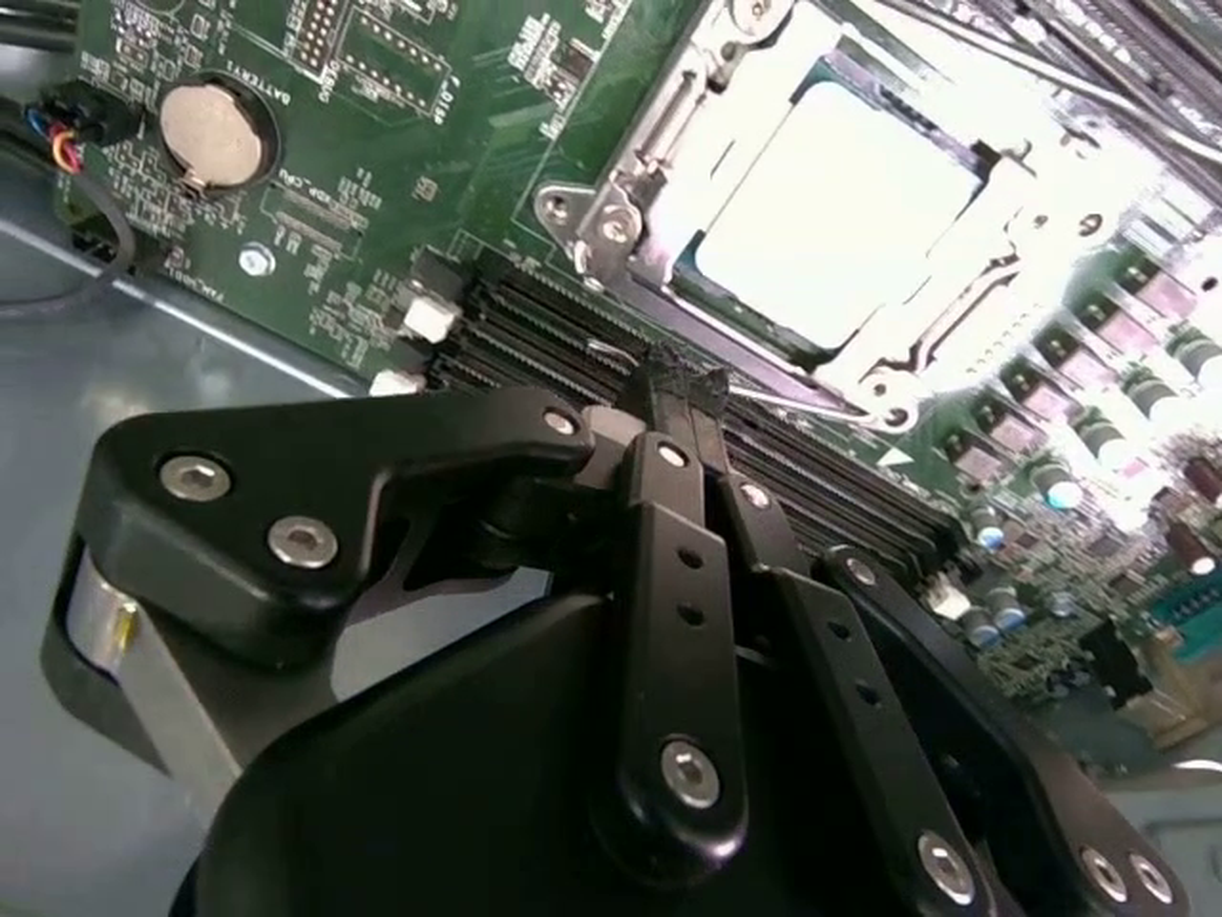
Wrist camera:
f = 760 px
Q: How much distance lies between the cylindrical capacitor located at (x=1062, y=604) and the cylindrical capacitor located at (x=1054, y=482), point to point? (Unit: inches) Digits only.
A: 2
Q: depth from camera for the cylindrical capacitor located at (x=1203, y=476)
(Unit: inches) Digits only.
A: 7
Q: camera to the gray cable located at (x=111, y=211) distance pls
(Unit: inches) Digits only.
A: 6
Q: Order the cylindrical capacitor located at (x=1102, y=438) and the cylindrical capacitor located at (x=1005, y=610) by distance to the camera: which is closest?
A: cylindrical capacitor located at (x=1102, y=438)
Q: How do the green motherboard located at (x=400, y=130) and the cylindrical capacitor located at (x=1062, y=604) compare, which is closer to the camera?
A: green motherboard
